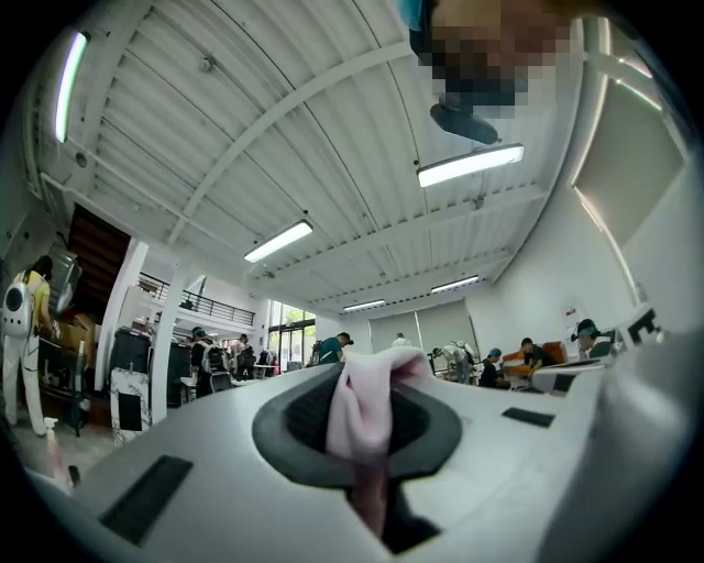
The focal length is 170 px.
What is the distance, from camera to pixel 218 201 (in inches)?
64.39

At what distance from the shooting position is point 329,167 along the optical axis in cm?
150.9

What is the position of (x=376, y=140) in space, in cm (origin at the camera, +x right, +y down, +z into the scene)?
(24.6, -133.2, 127.9)

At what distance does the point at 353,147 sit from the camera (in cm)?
134.0

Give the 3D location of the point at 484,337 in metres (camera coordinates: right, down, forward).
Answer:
(4.123, 1.722, 4.167)

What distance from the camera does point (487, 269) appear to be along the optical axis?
397.8 cm

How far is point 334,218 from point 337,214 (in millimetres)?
72

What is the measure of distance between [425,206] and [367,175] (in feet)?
3.049

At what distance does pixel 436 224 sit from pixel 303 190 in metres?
1.786

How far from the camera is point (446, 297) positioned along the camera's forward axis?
5.019 m

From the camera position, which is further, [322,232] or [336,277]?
[336,277]

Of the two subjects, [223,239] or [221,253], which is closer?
[223,239]

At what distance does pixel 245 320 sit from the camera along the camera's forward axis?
625.9 cm

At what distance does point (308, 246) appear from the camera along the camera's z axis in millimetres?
2669

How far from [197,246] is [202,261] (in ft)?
0.943

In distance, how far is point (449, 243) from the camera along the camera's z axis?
2.839 meters

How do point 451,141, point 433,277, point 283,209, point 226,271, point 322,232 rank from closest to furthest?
1. point 451,141
2. point 283,209
3. point 322,232
4. point 226,271
5. point 433,277
